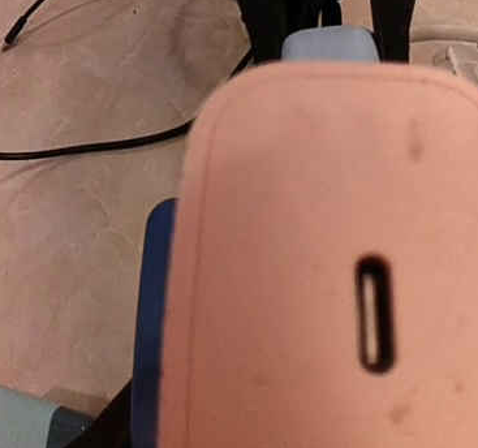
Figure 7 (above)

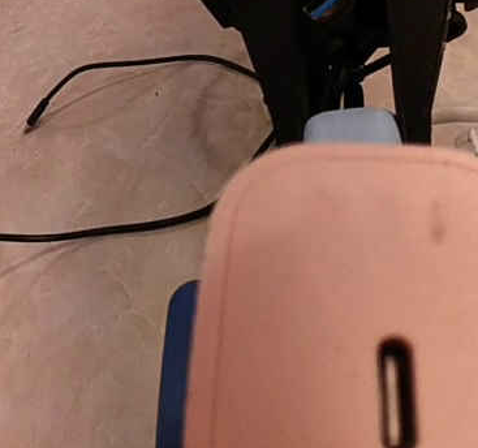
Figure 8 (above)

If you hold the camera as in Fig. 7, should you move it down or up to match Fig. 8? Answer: up
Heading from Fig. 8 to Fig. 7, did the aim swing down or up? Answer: down
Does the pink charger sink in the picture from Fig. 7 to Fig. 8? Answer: yes
